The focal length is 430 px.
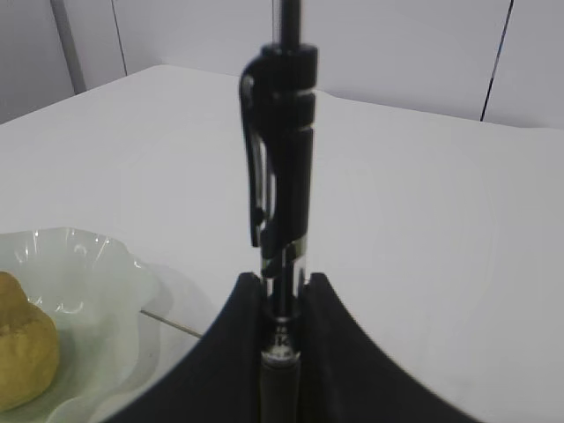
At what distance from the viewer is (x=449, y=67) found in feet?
2.492

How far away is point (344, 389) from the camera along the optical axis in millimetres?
67

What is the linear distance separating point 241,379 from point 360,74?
0.826m

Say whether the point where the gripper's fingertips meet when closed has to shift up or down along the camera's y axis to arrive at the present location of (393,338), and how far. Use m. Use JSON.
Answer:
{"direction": "down", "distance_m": 0.090}

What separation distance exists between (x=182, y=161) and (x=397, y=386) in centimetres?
58.2

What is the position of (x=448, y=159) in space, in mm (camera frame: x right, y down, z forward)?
(237, -52, 626)

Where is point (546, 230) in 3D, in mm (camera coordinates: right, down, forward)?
(288, 39, 477)

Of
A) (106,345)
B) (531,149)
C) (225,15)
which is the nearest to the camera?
(106,345)

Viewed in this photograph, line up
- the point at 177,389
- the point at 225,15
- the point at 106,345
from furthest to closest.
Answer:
1. the point at 225,15
2. the point at 106,345
3. the point at 177,389

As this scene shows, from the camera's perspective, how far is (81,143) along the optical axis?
676 millimetres

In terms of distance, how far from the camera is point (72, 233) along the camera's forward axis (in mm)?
388

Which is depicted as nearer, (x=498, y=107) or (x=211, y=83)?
(x=498, y=107)

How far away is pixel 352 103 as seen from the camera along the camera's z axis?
2.718 feet

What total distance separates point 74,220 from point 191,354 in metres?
0.474

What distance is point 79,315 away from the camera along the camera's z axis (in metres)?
0.371

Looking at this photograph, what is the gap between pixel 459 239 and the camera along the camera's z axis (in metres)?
0.465

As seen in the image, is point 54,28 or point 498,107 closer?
point 498,107

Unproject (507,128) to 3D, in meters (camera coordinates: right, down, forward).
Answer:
(0.368, -0.110, 0.717)

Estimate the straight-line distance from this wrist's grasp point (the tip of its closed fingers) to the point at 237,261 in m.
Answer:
0.318

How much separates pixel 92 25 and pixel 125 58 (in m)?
0.111

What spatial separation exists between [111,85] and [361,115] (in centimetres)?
53.1

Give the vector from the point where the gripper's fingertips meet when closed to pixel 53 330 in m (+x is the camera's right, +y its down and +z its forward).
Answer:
(-0.163, 0.071, 0.189)

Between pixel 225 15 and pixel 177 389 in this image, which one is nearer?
pixel 177 389

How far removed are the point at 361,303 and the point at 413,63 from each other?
546 mm

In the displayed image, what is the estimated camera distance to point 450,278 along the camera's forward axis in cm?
40.9

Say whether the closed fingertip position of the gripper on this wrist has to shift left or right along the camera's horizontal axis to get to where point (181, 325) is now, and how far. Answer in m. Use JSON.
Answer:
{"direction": "left", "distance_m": 0.084}

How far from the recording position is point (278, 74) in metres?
0.084
